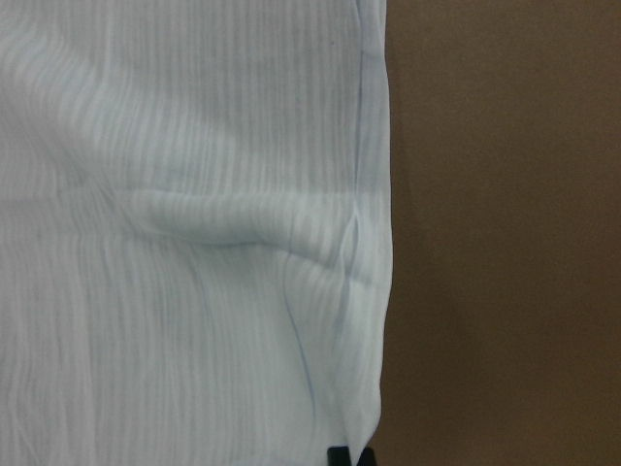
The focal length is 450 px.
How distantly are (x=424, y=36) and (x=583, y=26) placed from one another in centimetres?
6.7

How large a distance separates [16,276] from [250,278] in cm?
11.3

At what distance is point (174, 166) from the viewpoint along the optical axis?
20.6cm

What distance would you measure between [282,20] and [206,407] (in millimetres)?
178

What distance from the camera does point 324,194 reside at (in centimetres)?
19.9

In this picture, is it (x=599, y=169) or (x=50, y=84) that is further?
(x=50, y=84)

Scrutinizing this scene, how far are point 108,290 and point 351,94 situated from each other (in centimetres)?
14.3

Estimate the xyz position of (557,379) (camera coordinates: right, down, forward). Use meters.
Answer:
(0.104, 0.063, 0.190)

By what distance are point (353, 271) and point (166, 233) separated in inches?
3.46

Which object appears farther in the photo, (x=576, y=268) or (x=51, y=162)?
(x=51, y=162)

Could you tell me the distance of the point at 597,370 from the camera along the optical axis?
0.19 metres

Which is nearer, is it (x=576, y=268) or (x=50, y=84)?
(x=576, y=268)

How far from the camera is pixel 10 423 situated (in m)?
0.21

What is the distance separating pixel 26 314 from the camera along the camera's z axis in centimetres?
21.1

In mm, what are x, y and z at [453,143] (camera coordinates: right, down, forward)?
(62, -39, 197)

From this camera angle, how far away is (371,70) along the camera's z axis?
0.19 m

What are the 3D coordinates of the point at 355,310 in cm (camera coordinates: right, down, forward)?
(1.8, 3.3, 18.6)

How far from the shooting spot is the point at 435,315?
0.643 feet

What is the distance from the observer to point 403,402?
19.7 cm

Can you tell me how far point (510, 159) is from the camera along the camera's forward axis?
19.4 cm

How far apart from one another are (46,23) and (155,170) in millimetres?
92
